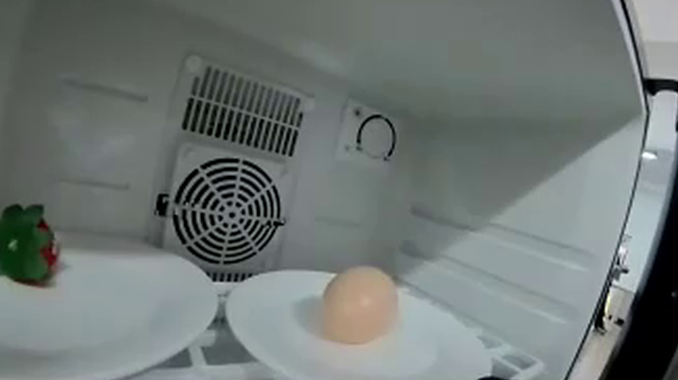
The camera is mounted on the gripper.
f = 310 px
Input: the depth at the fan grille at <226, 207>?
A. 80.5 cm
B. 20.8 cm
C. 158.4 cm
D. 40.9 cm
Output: B.
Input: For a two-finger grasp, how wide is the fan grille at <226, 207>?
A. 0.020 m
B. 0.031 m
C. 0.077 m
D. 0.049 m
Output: C.
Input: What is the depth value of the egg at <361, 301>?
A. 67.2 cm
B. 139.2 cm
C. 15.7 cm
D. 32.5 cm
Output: C.
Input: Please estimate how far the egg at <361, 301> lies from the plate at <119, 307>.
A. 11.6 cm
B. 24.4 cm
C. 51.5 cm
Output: A.
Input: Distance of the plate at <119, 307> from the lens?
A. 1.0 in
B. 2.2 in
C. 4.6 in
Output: C.
